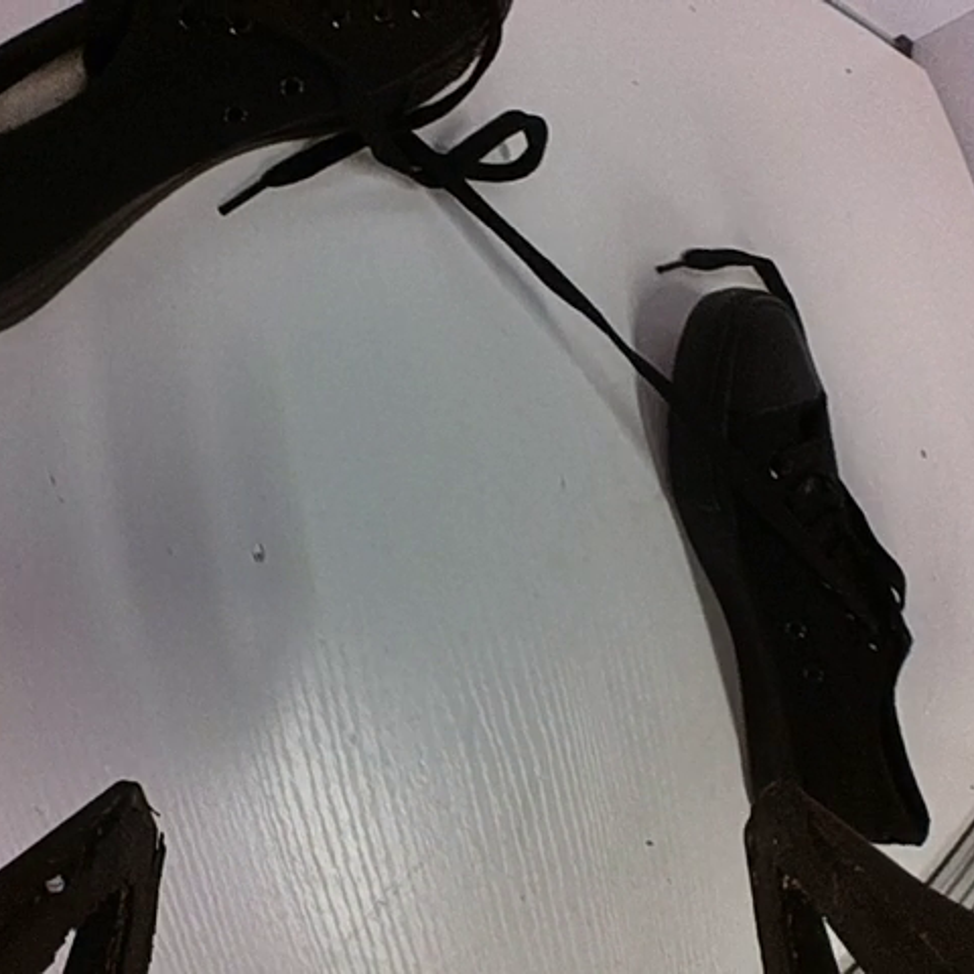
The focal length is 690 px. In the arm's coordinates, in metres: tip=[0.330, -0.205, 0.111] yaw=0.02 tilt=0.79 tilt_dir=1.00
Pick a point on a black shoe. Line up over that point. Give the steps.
Black shoe: at (808, 587)
Spot straight below the gripper: (277, 717)
Offset right in the image ≈ 0.188 m
Offset up in the image ≈ 0.036 m
Image right, in the arm's axes = (cos(yaw), sin(yaw)) = (cos(0.02), sin(0.02)) = (1.000, 0.020)
Image up, in the arm's axes = (-sin(yaw), cos(yaw)) = (-0.020, 1.000)
Move = offset right * image right + offset up * image up = 0.188 * (1.000, 0.020) + 0.036 * (-0.020, 1.000) = (0.187, 0.040) m
New position = tip + move = (0.330, -0.205) + (0.187, 0.040) = (0.517, -0.165) m
Distance to move = sqrt(0.187^2 + 0.040^2) = 0.191 m
Lined up to begin with (within 0.02 m)? 0.191 >= 0.02, so no
